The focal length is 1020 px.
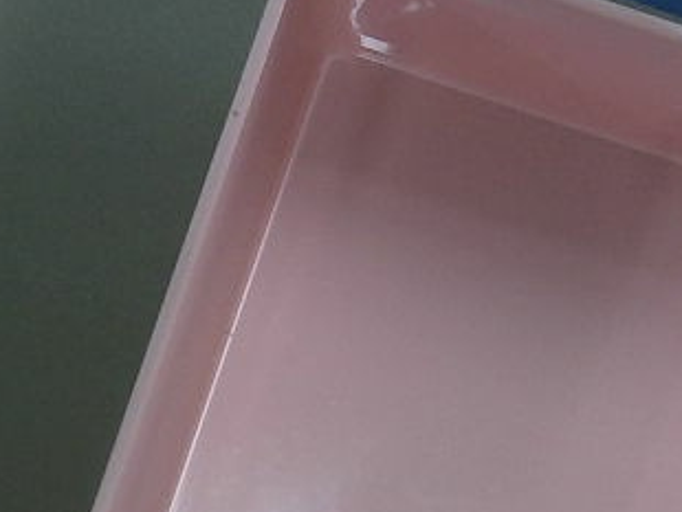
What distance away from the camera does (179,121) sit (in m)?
0.344

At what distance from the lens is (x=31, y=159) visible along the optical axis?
0.344 meters

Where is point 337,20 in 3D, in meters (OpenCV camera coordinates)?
(-0.001, -0.072, 0.310)

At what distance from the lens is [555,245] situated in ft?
1.127

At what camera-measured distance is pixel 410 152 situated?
343 millimetres

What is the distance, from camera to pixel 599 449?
343mm

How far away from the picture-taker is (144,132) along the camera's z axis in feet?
1.130

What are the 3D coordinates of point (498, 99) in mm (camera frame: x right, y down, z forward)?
(52, -52, 341)

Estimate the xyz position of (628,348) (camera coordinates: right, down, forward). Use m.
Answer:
(0.095, 0.031, 0.344)

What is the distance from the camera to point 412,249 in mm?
343

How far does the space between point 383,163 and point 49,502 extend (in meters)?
0.163

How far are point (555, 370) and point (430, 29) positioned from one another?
0.401 ft

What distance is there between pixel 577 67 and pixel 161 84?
0.139 m

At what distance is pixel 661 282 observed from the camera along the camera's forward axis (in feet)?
1.128

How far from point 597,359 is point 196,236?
0.161m

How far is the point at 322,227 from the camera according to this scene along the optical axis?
1.126 feet

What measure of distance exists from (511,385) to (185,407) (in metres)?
0.109

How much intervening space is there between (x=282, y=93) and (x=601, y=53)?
0.087 metres
